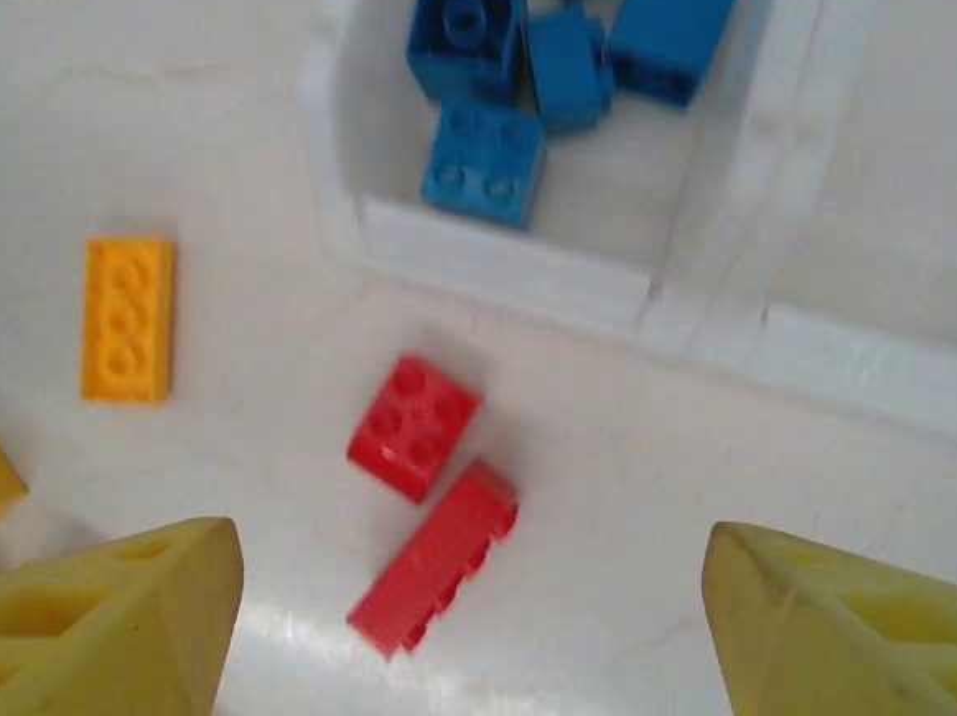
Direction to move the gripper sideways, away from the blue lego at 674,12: left.
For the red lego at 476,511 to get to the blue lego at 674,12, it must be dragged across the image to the right.
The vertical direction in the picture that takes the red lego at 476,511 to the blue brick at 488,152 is up.
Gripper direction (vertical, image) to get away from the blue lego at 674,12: down.
